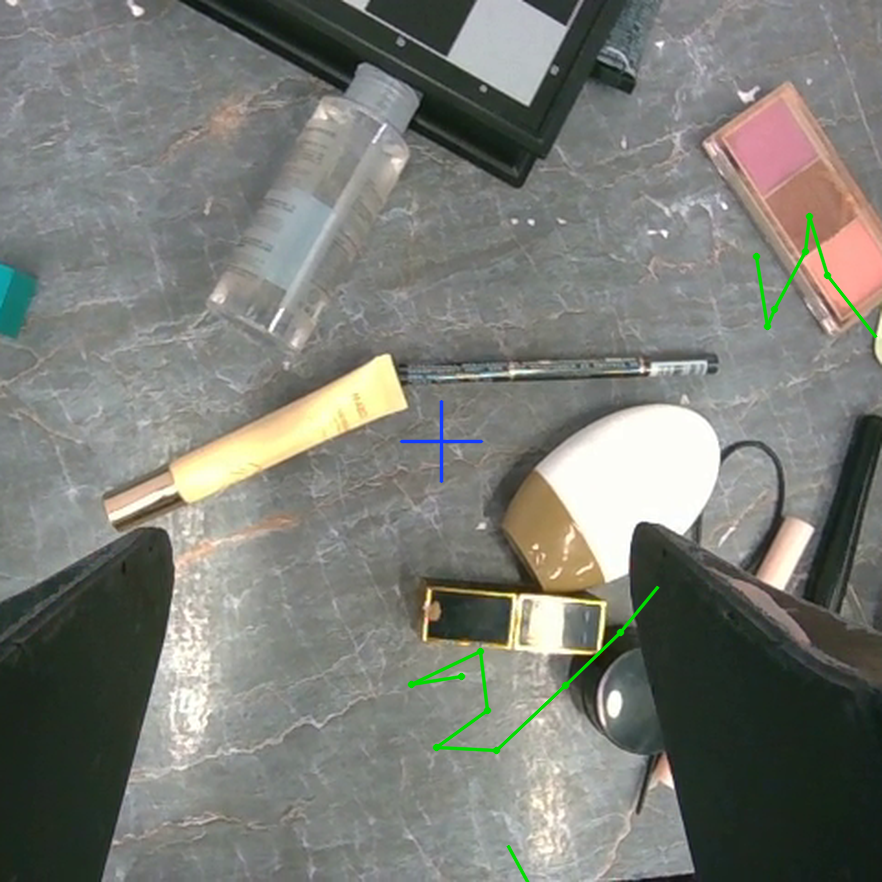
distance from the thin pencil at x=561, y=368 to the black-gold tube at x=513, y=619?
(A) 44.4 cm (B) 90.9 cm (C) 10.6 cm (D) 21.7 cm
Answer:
C
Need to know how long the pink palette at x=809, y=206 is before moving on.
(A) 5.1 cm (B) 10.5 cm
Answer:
B
